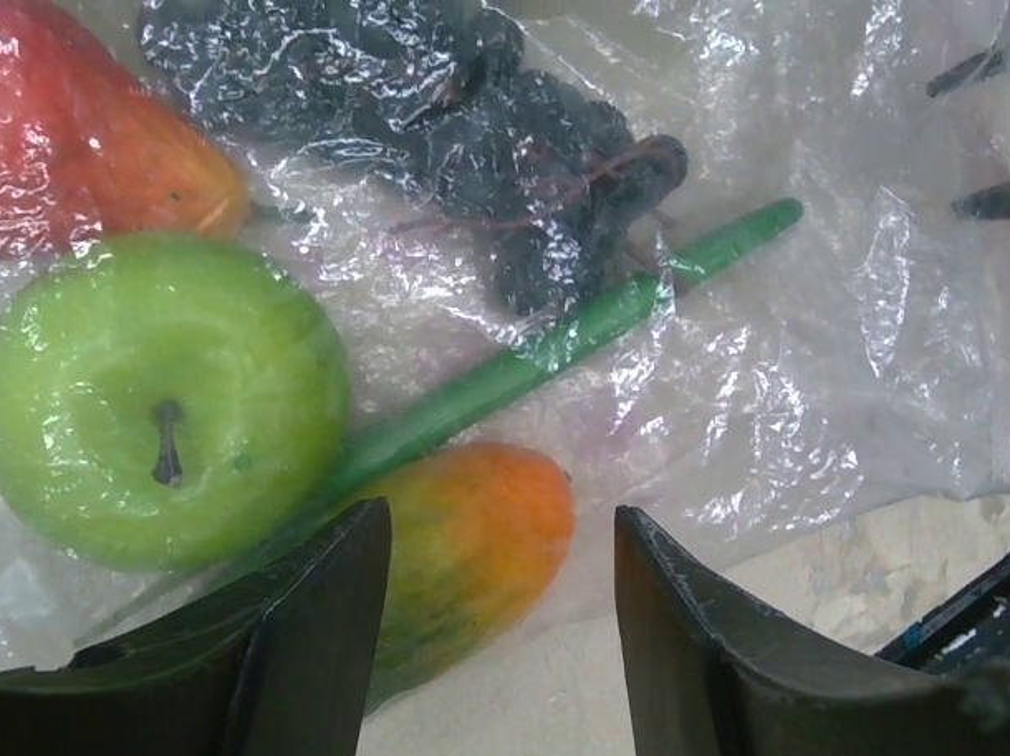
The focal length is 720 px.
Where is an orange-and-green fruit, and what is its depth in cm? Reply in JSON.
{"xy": [480, 497], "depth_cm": 18.3}
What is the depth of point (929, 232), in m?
0.28
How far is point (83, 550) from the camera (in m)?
0.15
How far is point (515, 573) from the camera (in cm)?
18.4
